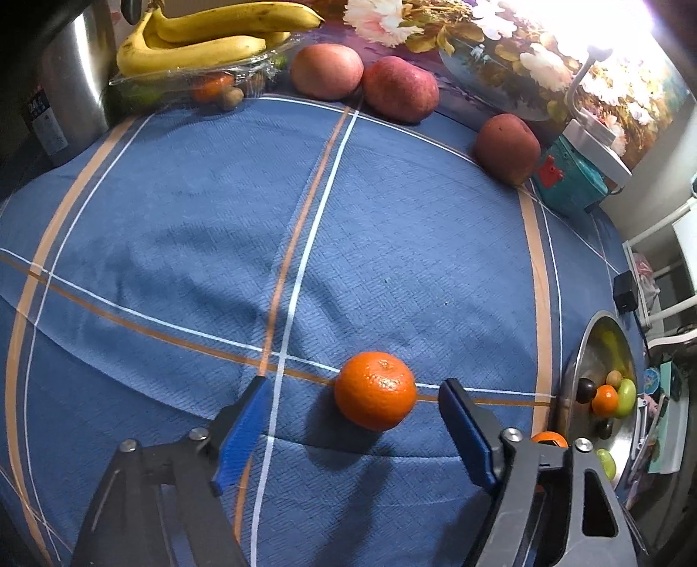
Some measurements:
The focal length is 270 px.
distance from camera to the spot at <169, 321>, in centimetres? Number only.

12.5

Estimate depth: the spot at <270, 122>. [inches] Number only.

7.2

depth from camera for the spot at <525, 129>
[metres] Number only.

0.189

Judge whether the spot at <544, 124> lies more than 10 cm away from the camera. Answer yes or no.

Yes.

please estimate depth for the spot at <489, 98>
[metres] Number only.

0.222

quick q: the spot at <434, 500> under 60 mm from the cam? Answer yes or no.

No.

